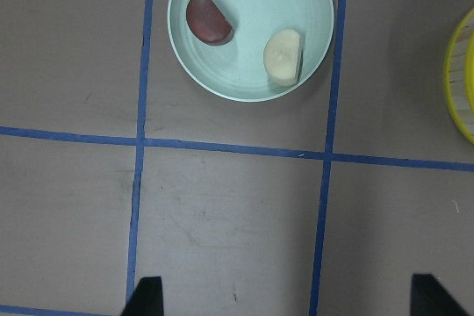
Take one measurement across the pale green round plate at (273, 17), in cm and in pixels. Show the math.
Real size ~ 19.9 cm
Endpoints: (168, 17), (333, 17)
Size in the image = 333 - 168 = 165 px
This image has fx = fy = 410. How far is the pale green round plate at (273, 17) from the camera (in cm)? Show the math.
Depth = focal length * real size / size in the image = 410 * 19.9 / 165 = 49.4 cm
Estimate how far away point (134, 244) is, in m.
0.528
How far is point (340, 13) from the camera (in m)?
0.510
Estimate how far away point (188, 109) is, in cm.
51.9
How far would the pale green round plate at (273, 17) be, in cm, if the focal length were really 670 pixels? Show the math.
Depth = focal length * real size / size in the image = 670 * 19.9 / 165 = 80.8 cm
